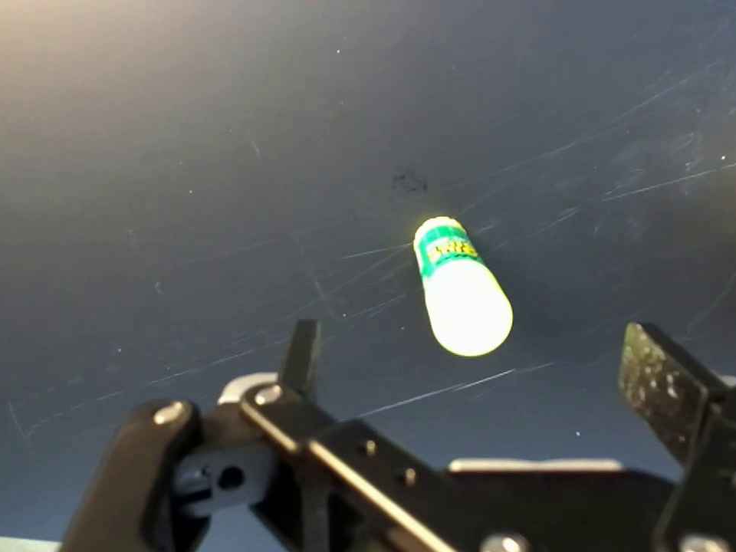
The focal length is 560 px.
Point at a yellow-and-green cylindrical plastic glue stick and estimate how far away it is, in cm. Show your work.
Position in the image: (470, 311)
Endpoints: (425, 294), (495, 277)
Size in pixels = sqrt((495 - 425)**2 + (294 - 277)**2) = 72 px
Physical size ~ 2.8 cm
Distance = focal length * physical size / size in pixels = 560 * 2.8 / 72 = 21.8 cm
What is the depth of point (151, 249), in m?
0.323
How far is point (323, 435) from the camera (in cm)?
9.5
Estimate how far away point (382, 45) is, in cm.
28.6
